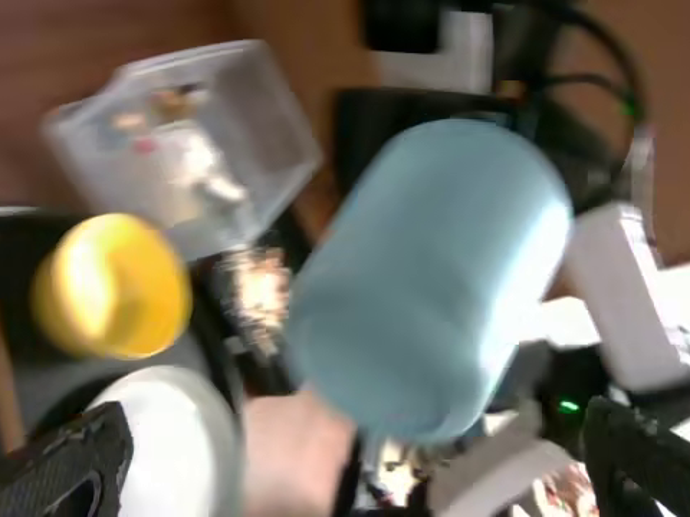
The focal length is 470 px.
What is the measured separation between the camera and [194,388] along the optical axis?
1.491 feet

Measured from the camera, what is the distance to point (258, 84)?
2.196 feet

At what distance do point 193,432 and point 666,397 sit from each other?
0.422 m

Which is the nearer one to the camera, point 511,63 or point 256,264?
point 511,63

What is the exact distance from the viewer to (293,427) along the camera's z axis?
0.606 m

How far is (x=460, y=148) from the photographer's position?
0.436ft

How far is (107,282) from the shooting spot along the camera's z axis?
421 millimetres

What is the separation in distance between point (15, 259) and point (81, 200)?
3.63 inches

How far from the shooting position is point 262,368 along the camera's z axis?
545mm

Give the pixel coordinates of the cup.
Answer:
(430, 273)

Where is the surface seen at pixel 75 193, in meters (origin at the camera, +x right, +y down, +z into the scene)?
(-0.244, -0.059, 0.428)

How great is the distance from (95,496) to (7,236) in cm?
34.8

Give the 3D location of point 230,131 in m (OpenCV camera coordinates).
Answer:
(-0.169, -0.189, 0.697)

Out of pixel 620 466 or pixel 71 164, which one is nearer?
pixel 620 466

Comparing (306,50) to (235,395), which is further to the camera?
(306,50)

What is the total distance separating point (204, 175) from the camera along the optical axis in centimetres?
57.4

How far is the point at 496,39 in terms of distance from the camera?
0.259 metres

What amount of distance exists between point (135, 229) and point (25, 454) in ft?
1.218
